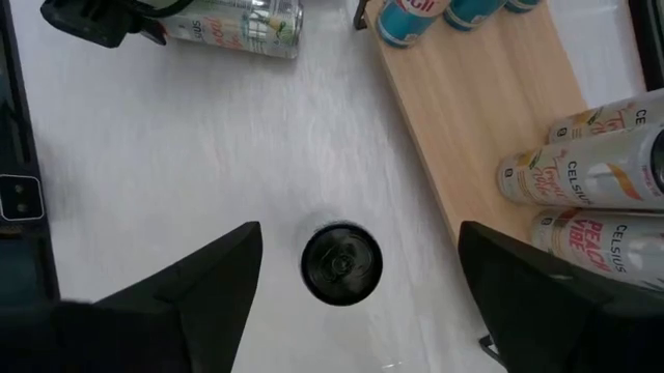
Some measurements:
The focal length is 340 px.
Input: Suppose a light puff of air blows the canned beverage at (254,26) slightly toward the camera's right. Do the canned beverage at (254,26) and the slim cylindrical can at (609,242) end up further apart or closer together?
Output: closer together
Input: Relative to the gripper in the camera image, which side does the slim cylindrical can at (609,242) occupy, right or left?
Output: right
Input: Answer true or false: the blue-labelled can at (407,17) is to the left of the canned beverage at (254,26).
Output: false
